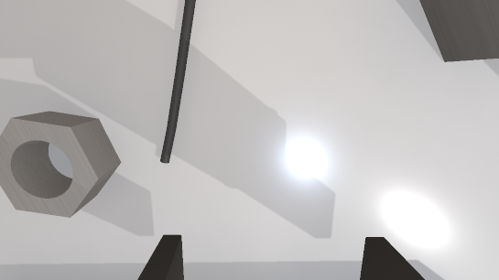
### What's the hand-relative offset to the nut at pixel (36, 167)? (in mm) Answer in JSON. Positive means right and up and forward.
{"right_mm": -104, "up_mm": 39, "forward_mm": 10}

